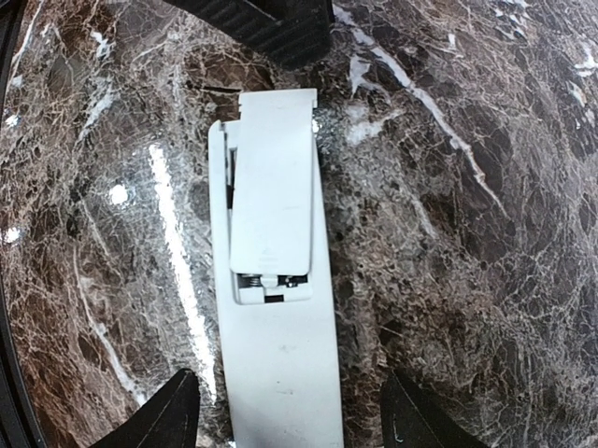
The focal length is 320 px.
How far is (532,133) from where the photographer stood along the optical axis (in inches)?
4.56

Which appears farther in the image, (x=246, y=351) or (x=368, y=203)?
(x=368, y=203)

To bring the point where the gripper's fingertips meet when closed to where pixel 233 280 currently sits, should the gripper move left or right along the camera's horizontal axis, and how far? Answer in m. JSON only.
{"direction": "left", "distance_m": 0.018}

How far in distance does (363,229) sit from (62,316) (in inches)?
5.40

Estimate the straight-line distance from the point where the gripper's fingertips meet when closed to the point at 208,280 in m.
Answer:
0.05

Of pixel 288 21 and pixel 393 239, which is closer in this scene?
pixel 288 21

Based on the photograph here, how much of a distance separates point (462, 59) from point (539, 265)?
100 mm

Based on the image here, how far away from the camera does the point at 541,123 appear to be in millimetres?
116

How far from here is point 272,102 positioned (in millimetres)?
102

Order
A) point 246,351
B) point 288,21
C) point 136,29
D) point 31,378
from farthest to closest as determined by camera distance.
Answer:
point 136,29, point 31,378, point 246,351, point 288,21

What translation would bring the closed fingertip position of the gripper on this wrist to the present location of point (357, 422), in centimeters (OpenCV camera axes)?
(2.5, 2.3, 1.0)

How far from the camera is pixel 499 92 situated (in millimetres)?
120

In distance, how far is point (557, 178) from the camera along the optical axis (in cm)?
11.2

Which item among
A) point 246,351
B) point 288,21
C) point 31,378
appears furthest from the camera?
point 31,378

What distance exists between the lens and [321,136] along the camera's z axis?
12.1cm

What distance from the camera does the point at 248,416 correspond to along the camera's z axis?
0.09m

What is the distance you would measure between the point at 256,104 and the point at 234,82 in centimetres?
3.5

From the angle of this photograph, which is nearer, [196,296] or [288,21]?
[288,21]

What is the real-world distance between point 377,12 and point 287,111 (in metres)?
0.09

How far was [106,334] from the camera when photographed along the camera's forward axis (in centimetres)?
11.4

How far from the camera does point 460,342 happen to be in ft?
0.35

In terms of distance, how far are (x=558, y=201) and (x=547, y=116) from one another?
4.3 cm

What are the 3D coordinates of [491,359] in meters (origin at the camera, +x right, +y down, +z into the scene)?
(0.081, 0.054, 0.103)

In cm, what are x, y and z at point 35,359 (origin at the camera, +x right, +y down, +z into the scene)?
(-12.6, 6.7, 11.4)

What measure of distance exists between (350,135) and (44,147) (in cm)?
15.3

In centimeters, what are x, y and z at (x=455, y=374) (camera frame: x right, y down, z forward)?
(6.4, 5.8, 10.4)

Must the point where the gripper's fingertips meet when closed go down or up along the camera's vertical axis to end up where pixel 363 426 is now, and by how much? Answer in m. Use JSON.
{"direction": "down", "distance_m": 0.025}
